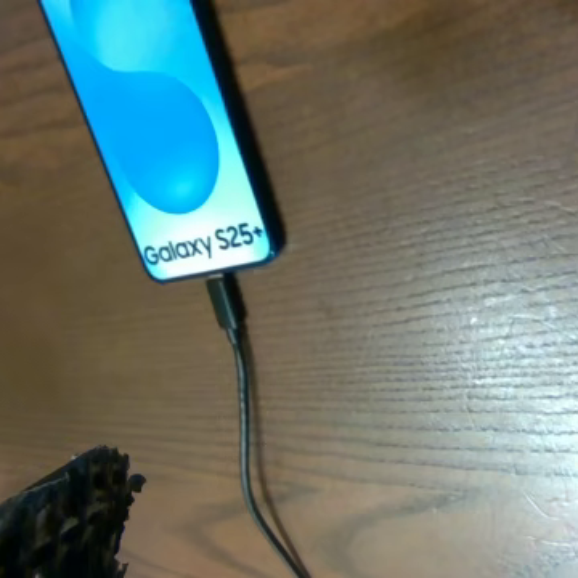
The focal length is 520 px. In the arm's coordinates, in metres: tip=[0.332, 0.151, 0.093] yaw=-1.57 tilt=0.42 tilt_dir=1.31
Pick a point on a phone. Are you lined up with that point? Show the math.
Phone: at (142, 48)
Spot straight below the gripper: (481, 300)
Error right in the image: about -0.129 m
Error up in the image: about 0.086 m
Image right, in the arm's axes = (cos(yaw), sin(yaw)) = (cos(-1.57), sin(-1.57)) = (0.001, -1.000)
Image up, in the arm's axes = (-sin(yaw), cos(yaw)) = (1.000, 0.001)
Move = error right * image right + error up * image up = -0.129 * (0.001, -1.000) + 0.086 * (1.000, 0.001) = (0.086, 0.129) m
Goal = tip + move = (0.332, 0.151) + (0.086, 0.129) = (0.418, 0.280) m
Length of the move = sqrt(0.086^2 + 0.129^2) = 0.155 m
Lined up (within 0.02 m)? 0.155 >= 0.02, so no
